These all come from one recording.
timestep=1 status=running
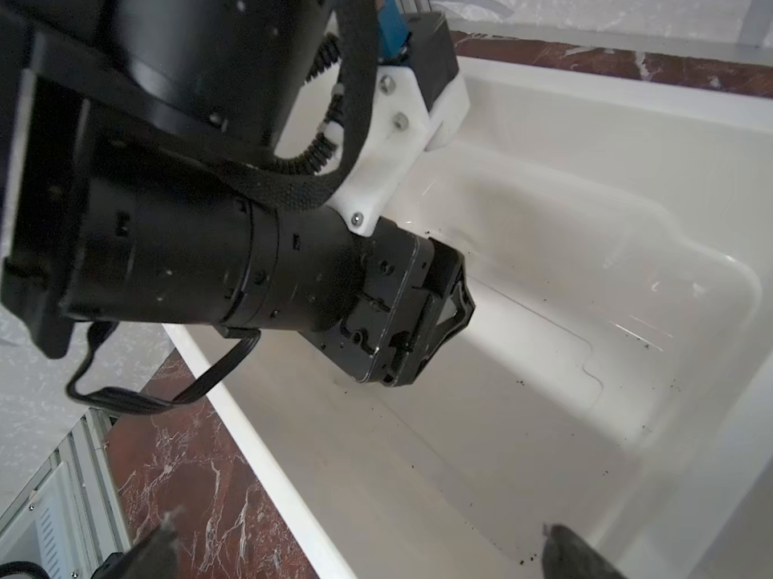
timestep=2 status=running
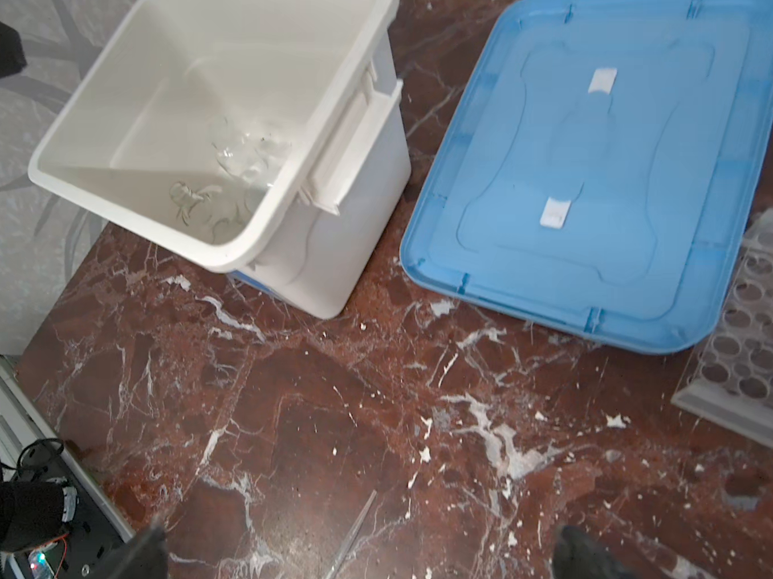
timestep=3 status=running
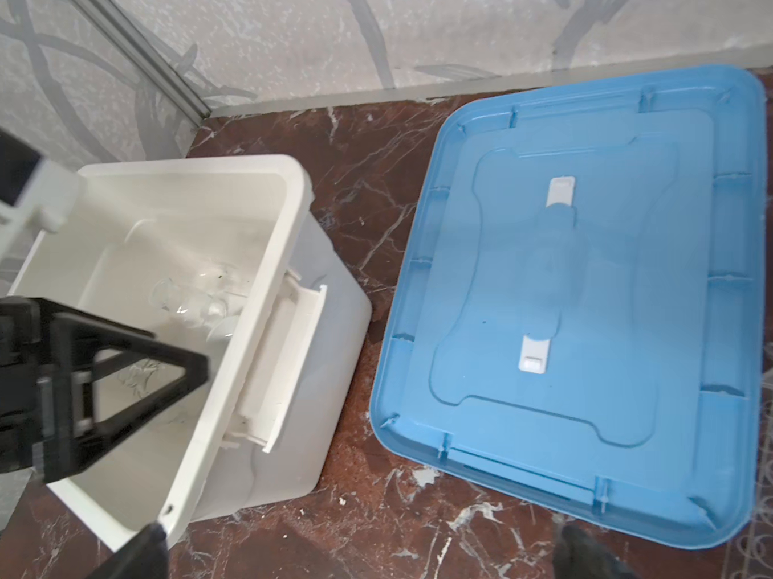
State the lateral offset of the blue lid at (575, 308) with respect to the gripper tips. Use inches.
6.8 inches to the right.
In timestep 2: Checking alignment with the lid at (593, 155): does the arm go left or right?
I'd say right.
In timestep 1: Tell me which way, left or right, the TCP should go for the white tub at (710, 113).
Easy: right.
